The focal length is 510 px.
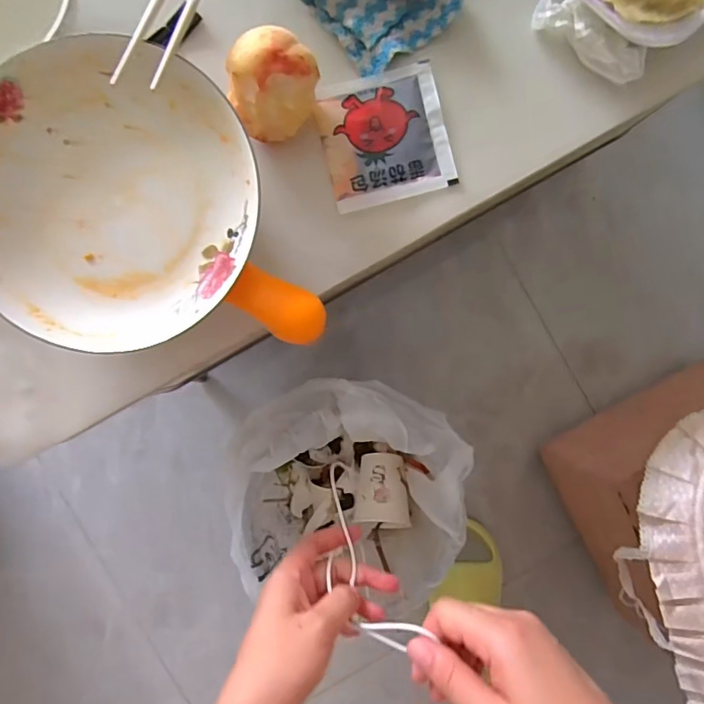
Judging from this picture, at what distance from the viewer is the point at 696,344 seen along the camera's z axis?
0.87 metres

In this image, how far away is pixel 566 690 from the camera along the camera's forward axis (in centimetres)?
26.2

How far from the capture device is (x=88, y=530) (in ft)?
2.68

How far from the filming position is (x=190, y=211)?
12.40 inches

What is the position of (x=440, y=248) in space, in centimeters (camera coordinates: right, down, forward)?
(14.3, -16.6, 82.7)

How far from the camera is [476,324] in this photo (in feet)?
2.75

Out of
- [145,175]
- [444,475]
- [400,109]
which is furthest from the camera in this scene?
[444,475]

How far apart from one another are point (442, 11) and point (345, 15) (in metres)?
0.07

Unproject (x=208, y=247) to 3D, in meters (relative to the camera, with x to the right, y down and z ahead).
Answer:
(-0.088, -0.064, 0.315)

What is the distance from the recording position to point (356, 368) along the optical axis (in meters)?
0.83

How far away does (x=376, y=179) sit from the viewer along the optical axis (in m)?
0.37

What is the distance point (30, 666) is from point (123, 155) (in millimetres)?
914

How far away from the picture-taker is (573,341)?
0.84m

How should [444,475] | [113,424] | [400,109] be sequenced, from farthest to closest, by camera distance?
[113,424] > [444,475] > [400,109]

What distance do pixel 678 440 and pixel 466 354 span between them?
14.49 inches

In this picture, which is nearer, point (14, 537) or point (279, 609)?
point (279, 609)

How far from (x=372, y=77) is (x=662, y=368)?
743 mm

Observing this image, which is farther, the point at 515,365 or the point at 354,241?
the point at 515,365

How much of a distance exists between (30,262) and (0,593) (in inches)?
30.61

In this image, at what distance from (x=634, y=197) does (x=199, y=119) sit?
78.7cm

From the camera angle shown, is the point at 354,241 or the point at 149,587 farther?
the point at 149,587

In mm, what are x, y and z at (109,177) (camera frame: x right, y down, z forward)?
(-148, -107, 315)

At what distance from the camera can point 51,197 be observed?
311 mm
